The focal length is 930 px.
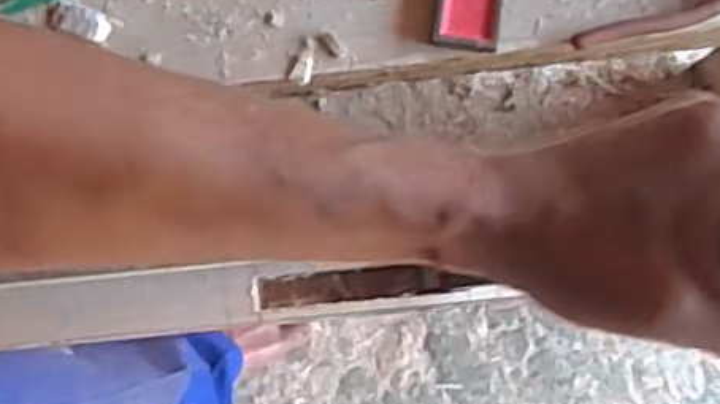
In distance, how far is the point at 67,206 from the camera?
286 mm

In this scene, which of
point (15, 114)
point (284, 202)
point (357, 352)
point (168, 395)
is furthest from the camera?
point (357, 352)

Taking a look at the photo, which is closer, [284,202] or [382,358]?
[284,202]

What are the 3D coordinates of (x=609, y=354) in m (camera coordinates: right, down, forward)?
(0.328, 0.200, 1.244)

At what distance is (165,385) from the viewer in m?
0.81

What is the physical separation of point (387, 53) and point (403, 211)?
0.29m

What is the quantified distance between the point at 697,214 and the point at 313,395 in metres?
0.98

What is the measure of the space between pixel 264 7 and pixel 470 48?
0.434 feet

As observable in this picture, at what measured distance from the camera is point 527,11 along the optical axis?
1.931ft

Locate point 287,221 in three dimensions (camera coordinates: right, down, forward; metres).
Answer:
(-0.024, 0.006, 0.310)

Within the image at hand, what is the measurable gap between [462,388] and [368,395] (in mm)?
124

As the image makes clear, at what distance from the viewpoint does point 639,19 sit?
583 millimetres

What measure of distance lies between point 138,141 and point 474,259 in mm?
122

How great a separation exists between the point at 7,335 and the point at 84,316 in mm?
42

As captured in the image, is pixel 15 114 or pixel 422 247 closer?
pixel 15 114

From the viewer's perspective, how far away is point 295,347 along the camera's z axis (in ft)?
4.00

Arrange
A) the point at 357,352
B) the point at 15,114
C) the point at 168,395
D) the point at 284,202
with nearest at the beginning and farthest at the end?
the point at 15,114, the point at 284,202, the point at 168,395, the point at 357,352

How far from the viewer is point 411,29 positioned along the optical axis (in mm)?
581

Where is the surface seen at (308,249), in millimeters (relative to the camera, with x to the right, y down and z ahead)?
(-18, 16, 321)

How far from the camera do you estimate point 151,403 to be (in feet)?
2.53

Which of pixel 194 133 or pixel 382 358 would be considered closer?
pixel 194 133

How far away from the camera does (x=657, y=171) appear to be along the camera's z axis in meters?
0.31

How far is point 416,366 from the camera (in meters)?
1.24
